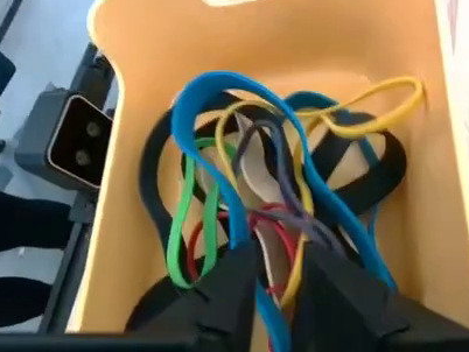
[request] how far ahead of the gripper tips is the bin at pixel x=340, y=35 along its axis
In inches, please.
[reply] Looks like 4.1 inches.
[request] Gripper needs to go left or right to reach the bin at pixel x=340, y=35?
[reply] It's right for the bin at pixel x=340, y=35.
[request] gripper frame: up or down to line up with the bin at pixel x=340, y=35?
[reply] Move the gripper up.
